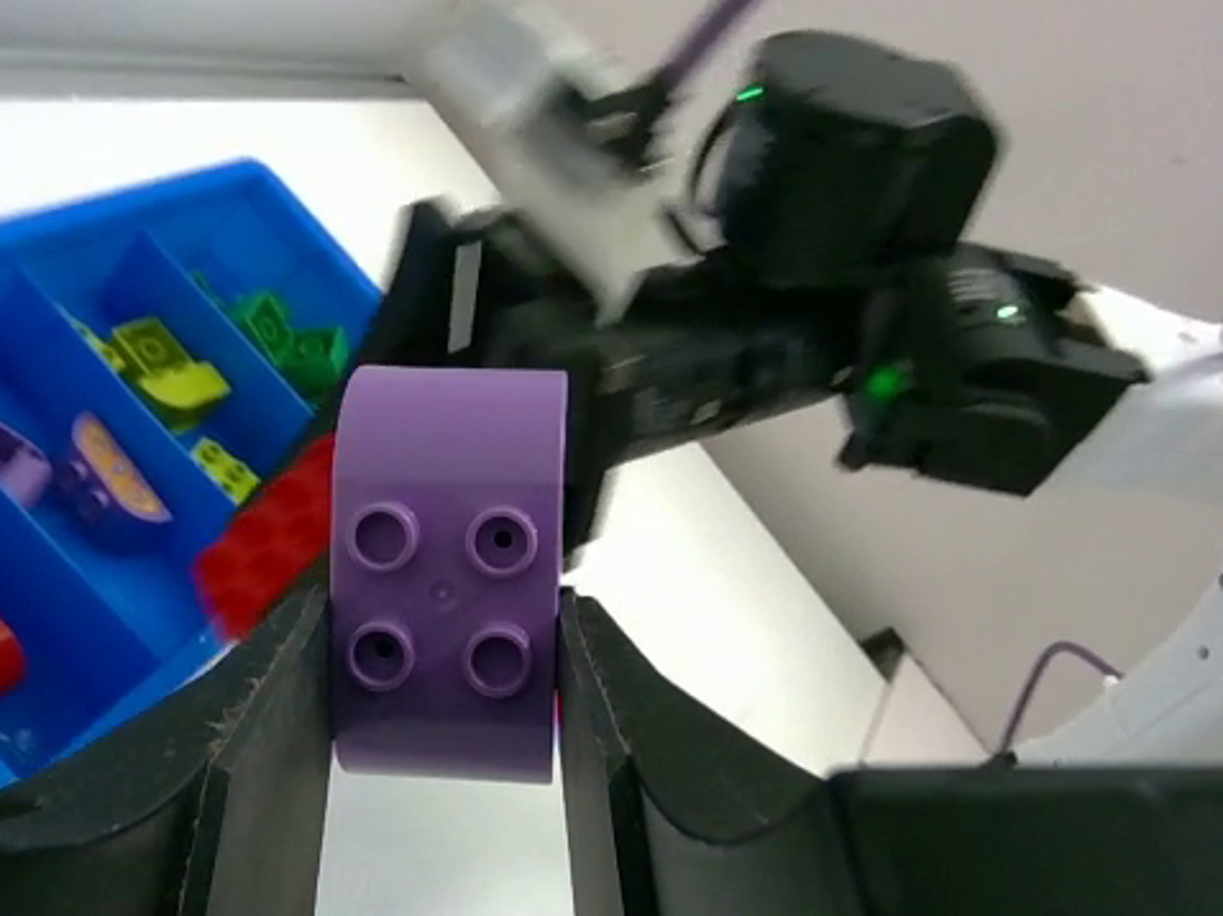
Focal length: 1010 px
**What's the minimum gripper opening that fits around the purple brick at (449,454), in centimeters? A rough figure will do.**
Maybe 3 cm.

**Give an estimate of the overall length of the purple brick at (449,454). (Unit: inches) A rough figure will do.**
Roughly 2 in.

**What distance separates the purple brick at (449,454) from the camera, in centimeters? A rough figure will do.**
Roughly 14 cm from the viewpoint.

